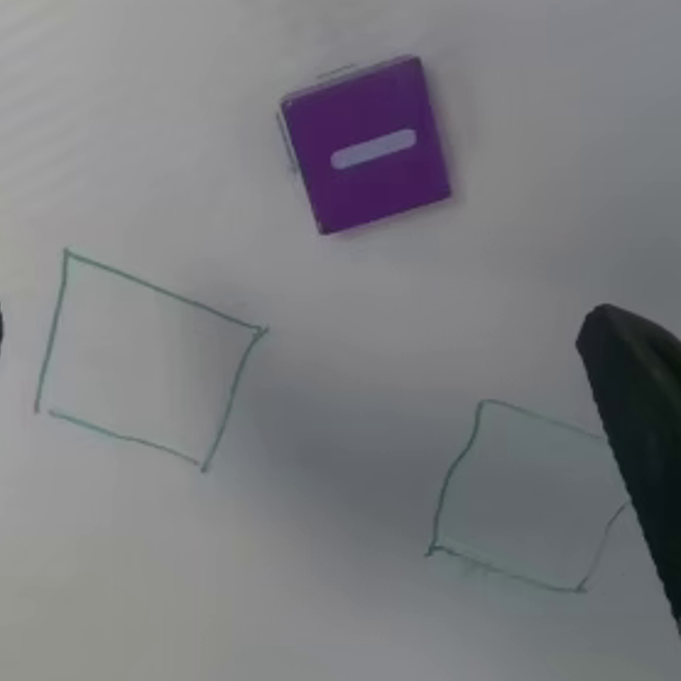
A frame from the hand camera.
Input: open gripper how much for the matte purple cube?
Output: Best guess: 0.029 m.
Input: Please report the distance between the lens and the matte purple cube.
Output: Estimated at 0.163 m.
